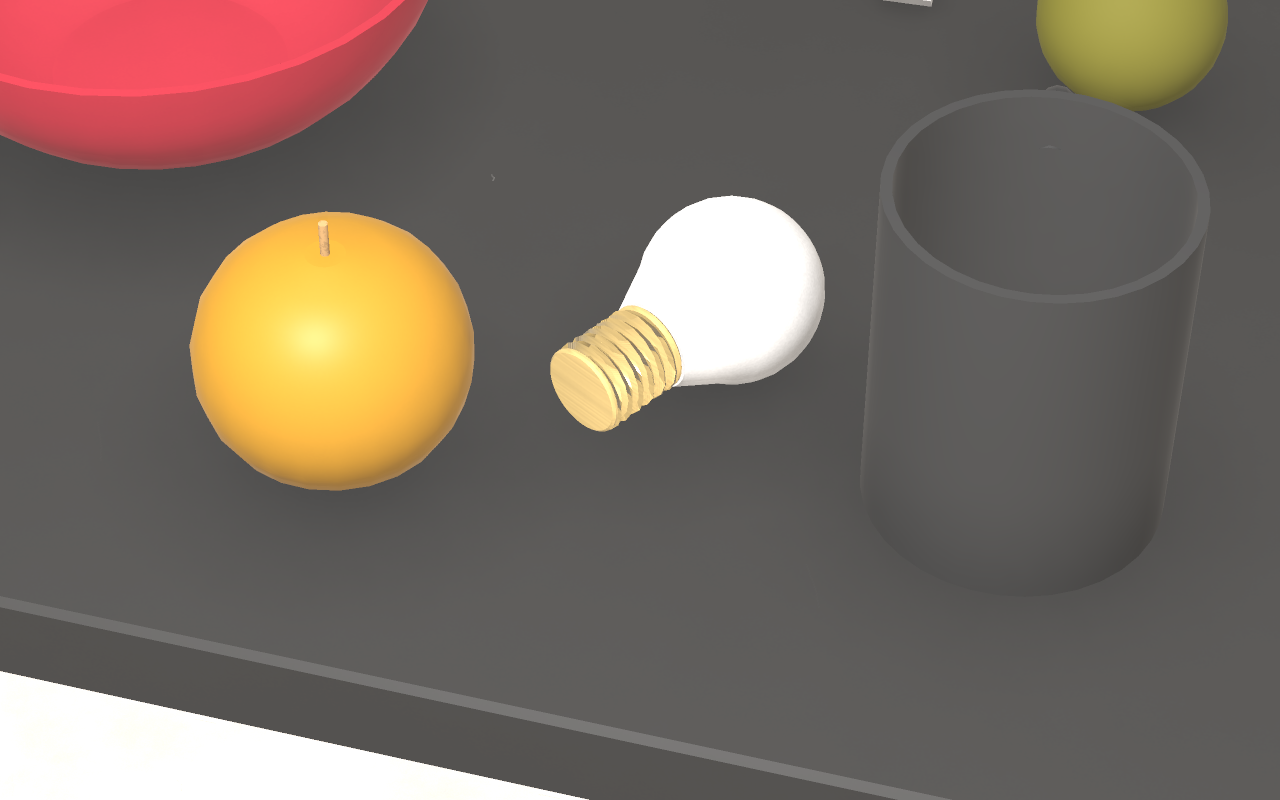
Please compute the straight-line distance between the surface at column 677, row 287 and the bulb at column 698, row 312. 0.9 centimetres.
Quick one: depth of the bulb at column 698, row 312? 90.1 centimetres.
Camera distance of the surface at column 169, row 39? 104.2 centimetres.
